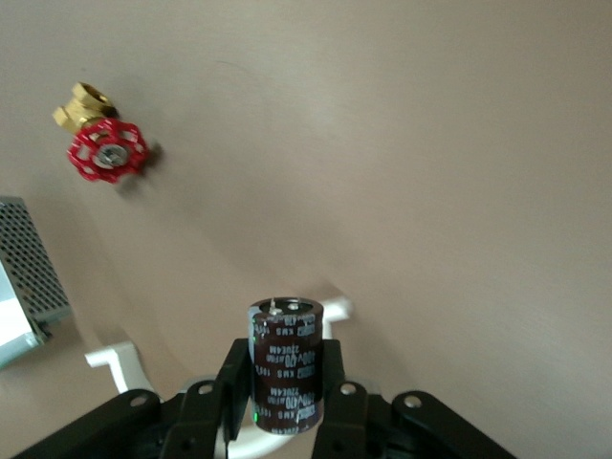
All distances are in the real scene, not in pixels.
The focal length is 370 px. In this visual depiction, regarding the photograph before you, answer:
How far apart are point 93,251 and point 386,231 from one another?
0.23 m

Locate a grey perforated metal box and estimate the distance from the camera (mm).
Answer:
(30, 277), 286 mm

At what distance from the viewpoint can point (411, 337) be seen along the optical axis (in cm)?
24.8

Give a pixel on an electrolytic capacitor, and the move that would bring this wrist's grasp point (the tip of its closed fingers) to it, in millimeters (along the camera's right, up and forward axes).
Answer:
[285,362], offset (2, 17, -34)

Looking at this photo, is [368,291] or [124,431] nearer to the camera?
[124,431]

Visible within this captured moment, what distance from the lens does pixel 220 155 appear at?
0.888 ft

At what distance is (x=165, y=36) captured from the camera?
10.86 inches

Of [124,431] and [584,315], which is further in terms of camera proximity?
[584,315]

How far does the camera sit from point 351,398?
0.11 m

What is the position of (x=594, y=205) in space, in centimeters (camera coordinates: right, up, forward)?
(17.3, 1.7, 22.3)

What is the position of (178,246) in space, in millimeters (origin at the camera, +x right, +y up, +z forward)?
(-99, -10, 280)

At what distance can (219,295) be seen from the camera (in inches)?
10.82

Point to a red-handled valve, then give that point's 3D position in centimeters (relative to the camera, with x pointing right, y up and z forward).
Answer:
(108, 153), at (-13.7, 5.5, 25.2)

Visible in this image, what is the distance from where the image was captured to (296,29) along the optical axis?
0.838ft

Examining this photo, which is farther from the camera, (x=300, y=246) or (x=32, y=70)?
(x=32, y=70)

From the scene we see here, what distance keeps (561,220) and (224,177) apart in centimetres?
22.5

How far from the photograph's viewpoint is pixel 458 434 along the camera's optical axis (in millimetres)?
96

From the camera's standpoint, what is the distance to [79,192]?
0.975 feet

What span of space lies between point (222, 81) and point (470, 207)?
19.4 cm

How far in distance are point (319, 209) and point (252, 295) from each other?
0.08 m
